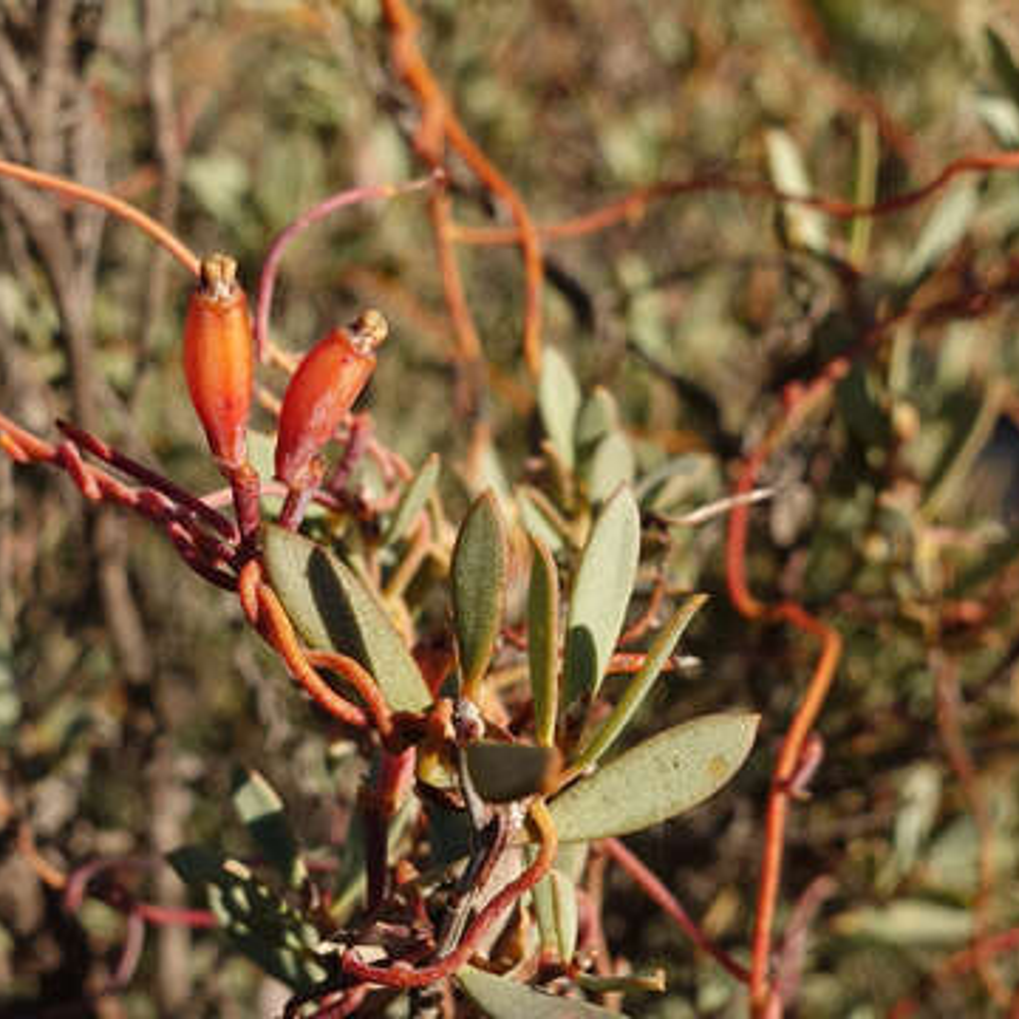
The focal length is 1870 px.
Estimate the physical length of the orange flower bud seen at (219,358) from the picture. Measure in inches. Answer in a sentence.
Answer: The overall length of the orange flower bud seen at (219,358) works out to 0.7 inches.
Planning a pinch grasp on the pale green leaf underside seen at (655,779): how wide is it (inches)? Answer in a sentence.
Answer: The width across the pale green leaf underside seen at (655,779) works out to 0.3 inches.
How far from the orange flower bud seen at (219,358) is the green leaf seen at (601,595) (inches)? Answer in a sentence.
Answer: The straight-line distance between the green leaf seen at (601,595) and the orange flower bud seen at (219,358) is 1.6 inches.
